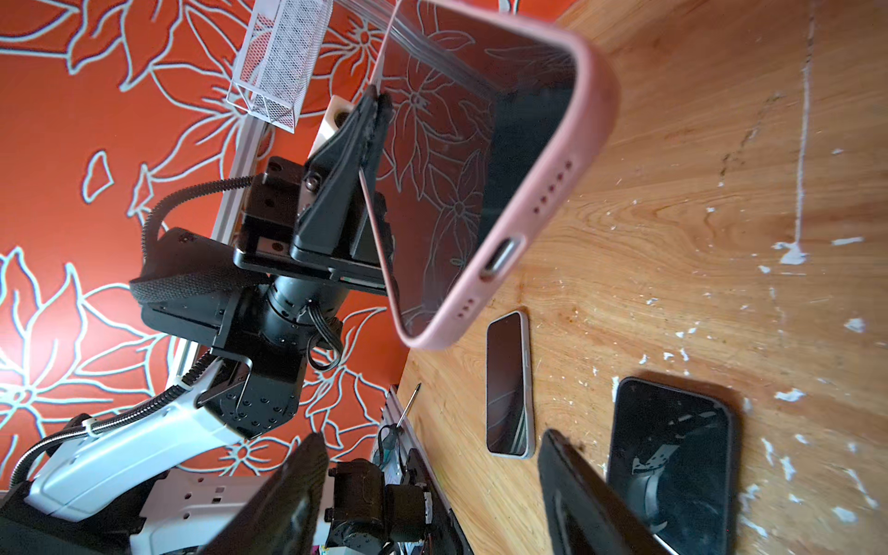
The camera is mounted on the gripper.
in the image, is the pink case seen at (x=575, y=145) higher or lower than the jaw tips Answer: higher
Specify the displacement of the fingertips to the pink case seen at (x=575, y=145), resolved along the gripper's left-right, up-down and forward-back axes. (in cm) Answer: 2.4 cm to the right / 8.1 cm up / 0.8 cm back
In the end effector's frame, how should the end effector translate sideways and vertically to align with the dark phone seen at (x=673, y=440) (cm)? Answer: 16.1 cm to the right / 10.1 cm down
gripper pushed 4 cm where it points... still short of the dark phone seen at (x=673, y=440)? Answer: yes
